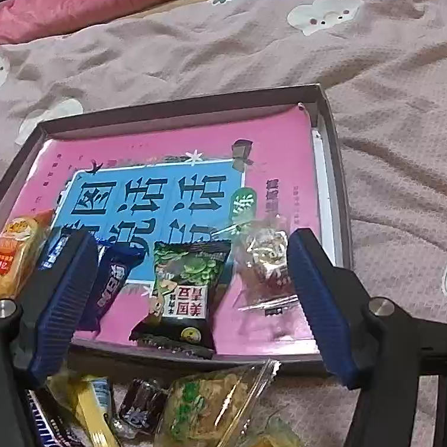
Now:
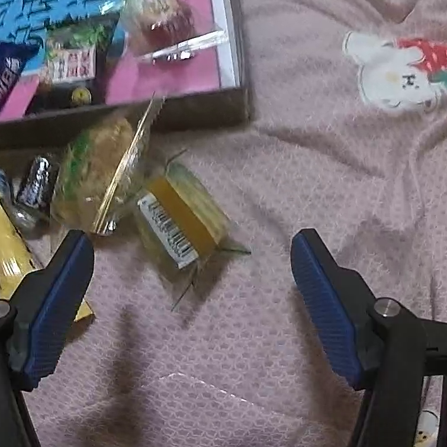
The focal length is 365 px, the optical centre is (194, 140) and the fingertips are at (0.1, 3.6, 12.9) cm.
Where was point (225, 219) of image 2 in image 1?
out of view
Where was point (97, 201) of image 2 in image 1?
out of view
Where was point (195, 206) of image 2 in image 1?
out of view
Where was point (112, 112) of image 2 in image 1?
[224, 370]
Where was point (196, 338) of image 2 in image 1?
out of view
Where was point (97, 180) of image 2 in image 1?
[206, 433]
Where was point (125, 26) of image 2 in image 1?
[235, 255]
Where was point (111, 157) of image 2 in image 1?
[221, 416]
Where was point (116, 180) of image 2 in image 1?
[225, 441]
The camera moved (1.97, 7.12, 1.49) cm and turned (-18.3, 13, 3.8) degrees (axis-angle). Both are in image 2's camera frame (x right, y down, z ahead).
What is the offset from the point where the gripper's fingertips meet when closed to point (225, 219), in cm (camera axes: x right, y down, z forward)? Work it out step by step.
In image 1: out of view, so can't triangulate
Estimated depth ≈ 14.7 cm
Right of the camera = (x − centre x) × depth / focal length = (225 − 194) × 14.7 / 365 = 1.2 cm
Down from the camera = (y − centre y) × depth / focal length = (219 − 140) × 14.7 / 365 = 3.2 cm
From the fingertips = (right, down, depth) − fingertips = (1.2, 3.2, 14.7) − (0.1, 3.6, 12.9) = (1.1, -0.4, 1.8) cm
Between the fingers? no
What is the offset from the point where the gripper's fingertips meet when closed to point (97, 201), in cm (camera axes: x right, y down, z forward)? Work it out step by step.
In image 1: out of view, so can't triangulate
Estimated depth ≈ 14.2 cm
Right of the camera ≈ -3.9 cm
Down from the camera ≈ 2.5 cm
From the fingertips = (right, down, depth) − fingertips = (-3.9, 2.5, 14.2) − (0.1, 3.6, 12.9) = (-4.0, -1.1, 1.3) cm
Between the fingers? no
